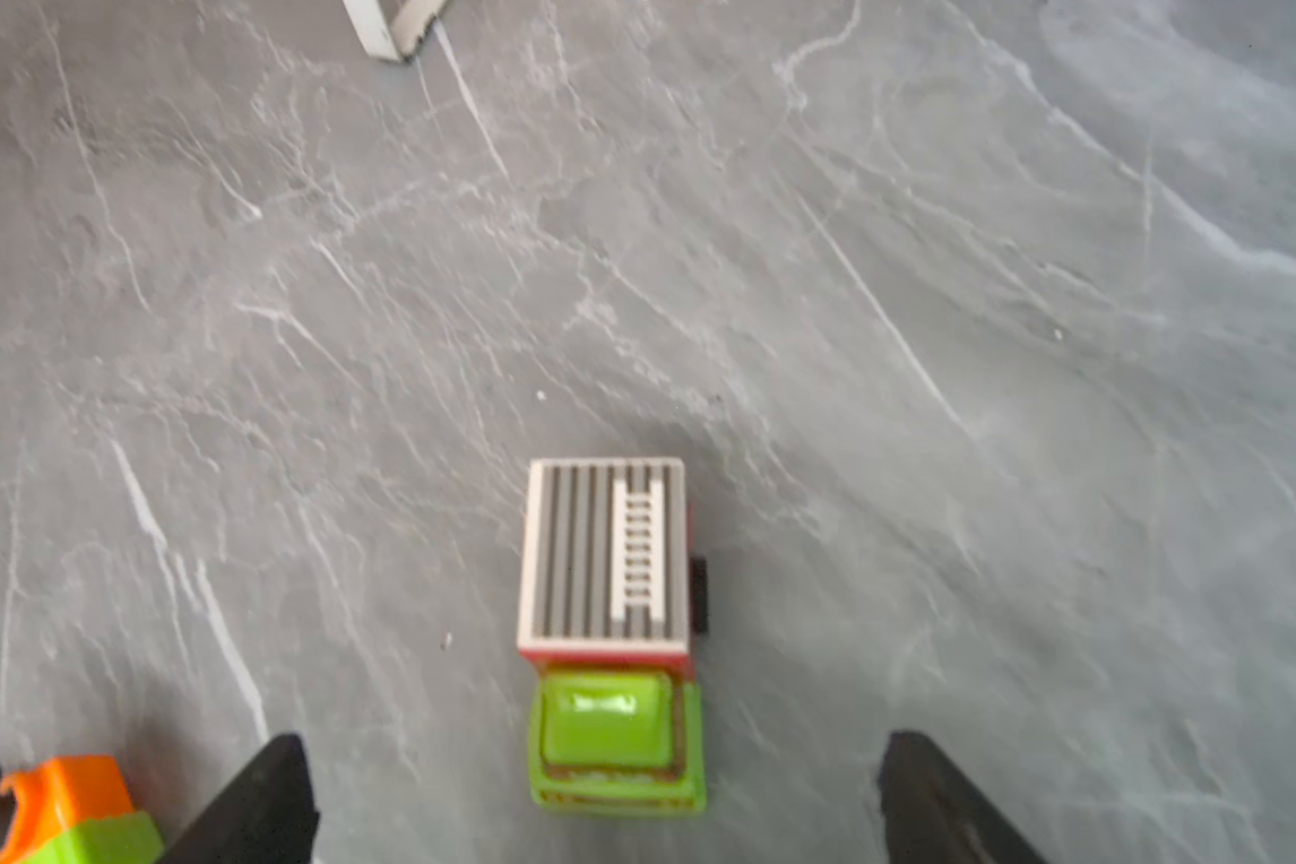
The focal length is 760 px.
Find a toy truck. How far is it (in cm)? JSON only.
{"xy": [610, 620], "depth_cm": 11.7}
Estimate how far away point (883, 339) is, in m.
0.172
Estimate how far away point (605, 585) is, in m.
0.119
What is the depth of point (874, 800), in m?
0.131
